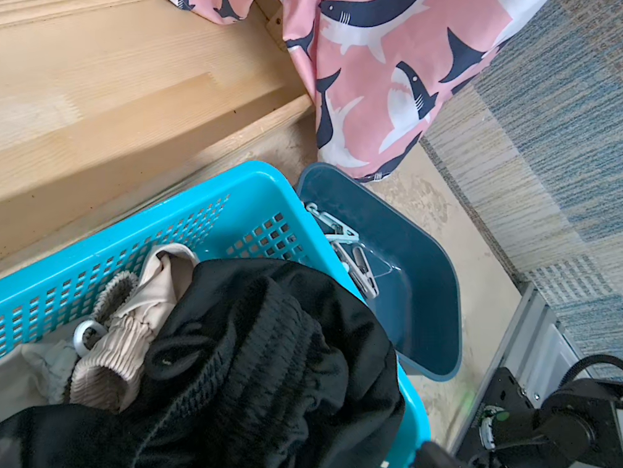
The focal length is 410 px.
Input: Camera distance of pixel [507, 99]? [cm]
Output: Its depth is about 65.6 cm.
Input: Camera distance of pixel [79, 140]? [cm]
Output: Its depth is about 33.7 cm.
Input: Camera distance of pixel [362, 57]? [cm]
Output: Its depth is about 44.0 cm.
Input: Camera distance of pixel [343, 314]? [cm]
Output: Its depth is about 32.2 cm.
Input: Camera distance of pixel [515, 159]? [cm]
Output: Its depth is about 68.9 cm.
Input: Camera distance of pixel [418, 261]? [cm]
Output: Its depth is about 53.9 cm.
